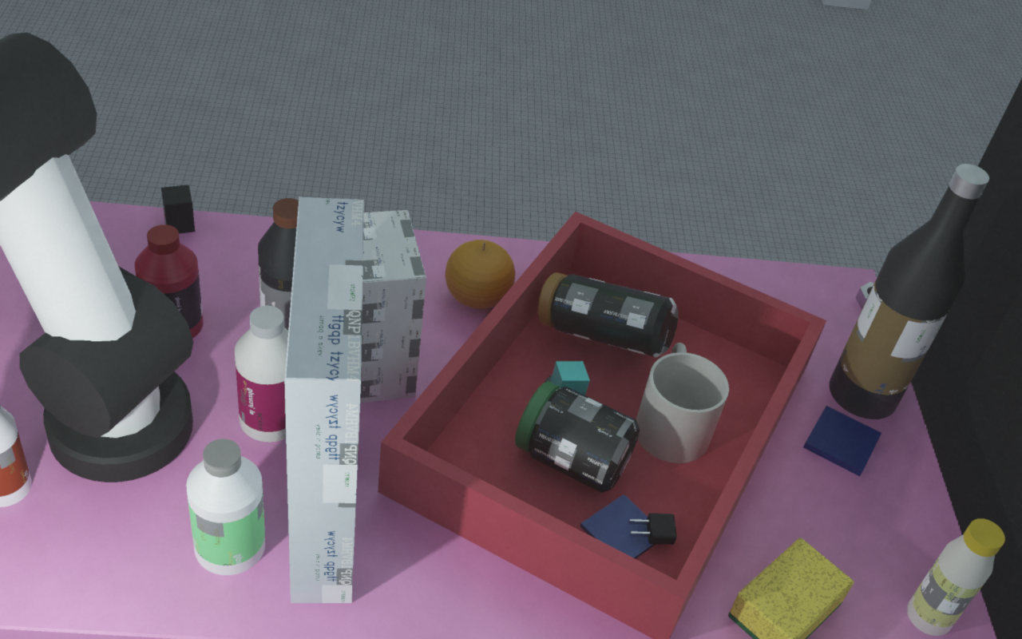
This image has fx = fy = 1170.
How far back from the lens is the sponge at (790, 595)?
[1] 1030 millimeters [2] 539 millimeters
1
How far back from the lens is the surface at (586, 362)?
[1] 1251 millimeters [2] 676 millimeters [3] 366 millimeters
1
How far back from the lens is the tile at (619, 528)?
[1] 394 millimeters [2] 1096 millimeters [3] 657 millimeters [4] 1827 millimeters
2
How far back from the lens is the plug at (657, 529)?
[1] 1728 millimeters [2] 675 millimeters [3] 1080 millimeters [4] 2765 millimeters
3
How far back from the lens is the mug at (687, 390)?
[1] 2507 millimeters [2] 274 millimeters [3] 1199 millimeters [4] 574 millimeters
3
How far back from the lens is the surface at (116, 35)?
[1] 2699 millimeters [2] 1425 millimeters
1
